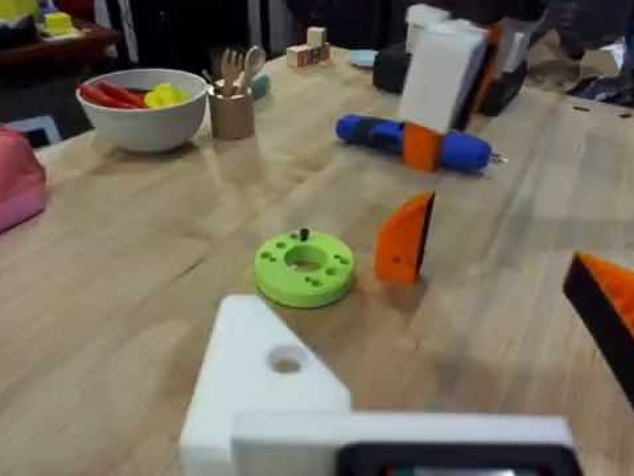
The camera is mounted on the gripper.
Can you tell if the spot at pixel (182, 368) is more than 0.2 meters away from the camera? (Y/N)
Y
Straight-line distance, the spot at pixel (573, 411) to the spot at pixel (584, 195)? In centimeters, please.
About 33.4 centimeters
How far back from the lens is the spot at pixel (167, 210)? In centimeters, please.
About 52.1 centimeters
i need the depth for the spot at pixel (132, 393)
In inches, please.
About 13.2 inches
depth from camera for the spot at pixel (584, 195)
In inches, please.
About 22.4 inches
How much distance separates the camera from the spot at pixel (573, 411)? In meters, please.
About 0.325 meters
